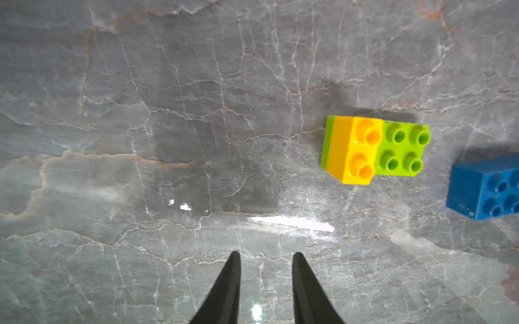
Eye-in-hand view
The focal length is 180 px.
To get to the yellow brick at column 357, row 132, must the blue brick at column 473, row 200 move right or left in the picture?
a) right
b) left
b) left
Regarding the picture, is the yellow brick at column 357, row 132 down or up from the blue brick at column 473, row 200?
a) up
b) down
a) up
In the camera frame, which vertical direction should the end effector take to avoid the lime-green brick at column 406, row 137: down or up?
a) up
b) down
b) down
